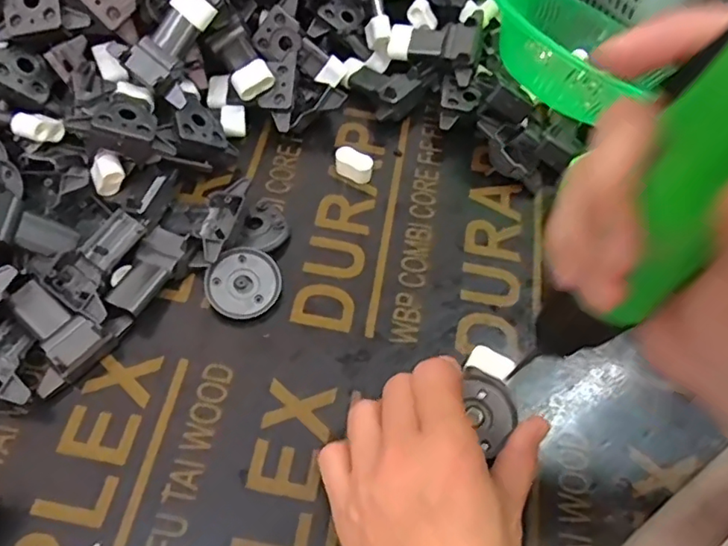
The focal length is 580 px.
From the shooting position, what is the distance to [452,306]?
1.144ft

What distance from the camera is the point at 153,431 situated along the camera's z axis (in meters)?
0.304

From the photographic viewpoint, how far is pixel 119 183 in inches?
13.72

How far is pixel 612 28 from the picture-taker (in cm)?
45.3

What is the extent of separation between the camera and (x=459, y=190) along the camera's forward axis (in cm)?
39.3

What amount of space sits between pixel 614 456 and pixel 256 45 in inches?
13.59

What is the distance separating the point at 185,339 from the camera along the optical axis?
330mm

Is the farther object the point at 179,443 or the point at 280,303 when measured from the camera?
the point at 280,303

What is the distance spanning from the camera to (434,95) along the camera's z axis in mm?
430

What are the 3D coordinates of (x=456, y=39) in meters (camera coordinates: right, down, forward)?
(0.065, -0.165, 0.408)

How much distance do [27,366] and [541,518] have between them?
11.12 inches

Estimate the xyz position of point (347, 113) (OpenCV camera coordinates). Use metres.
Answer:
(-0.012, -0.118, 0.430)

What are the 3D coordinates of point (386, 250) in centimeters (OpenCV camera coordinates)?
(1.4, -1.4, 36.9)

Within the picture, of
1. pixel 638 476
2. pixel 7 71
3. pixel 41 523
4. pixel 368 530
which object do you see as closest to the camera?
pixel 368 530

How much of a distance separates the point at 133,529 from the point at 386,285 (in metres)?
0.188

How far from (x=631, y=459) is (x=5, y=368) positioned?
1.102 feet

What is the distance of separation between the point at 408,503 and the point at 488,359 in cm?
11.4

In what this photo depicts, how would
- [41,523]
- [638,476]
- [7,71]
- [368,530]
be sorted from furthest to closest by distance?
[7,71] > [638,476] > [41,523] > [368,530]

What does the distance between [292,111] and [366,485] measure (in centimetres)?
25.6

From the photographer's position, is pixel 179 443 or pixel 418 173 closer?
pixel 179 443

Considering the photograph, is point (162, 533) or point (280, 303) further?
point (280, 303)

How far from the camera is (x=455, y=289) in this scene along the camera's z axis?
1.168 feet

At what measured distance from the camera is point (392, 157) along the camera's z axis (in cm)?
41.0
